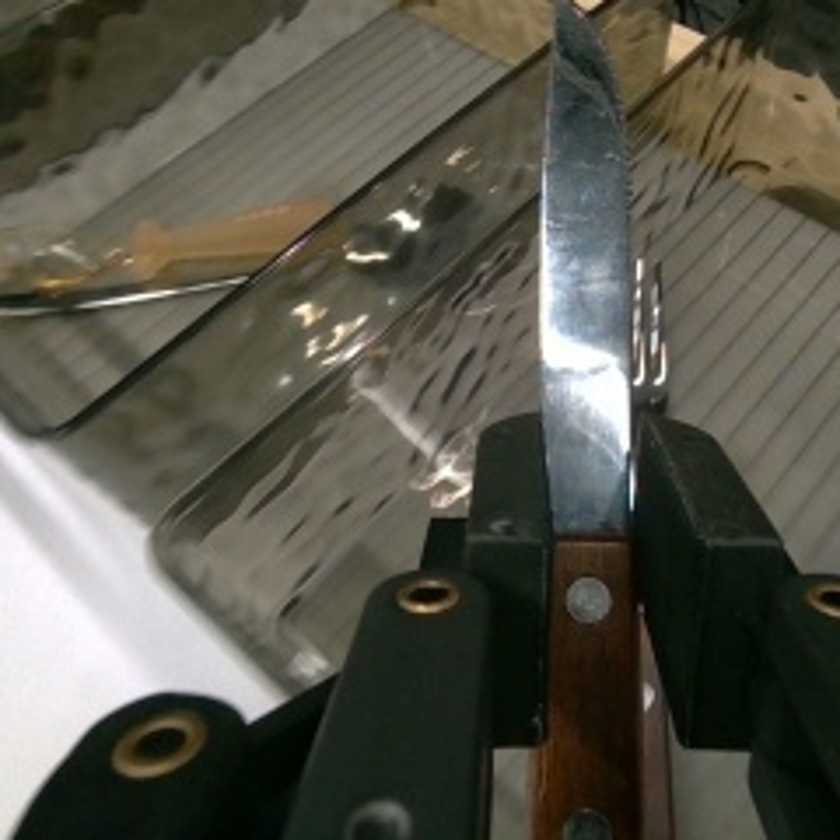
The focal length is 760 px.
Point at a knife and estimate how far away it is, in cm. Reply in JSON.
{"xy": [582, 764], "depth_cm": 7.9}
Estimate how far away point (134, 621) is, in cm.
22.9
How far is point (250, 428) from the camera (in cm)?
22.5
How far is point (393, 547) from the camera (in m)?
0.23
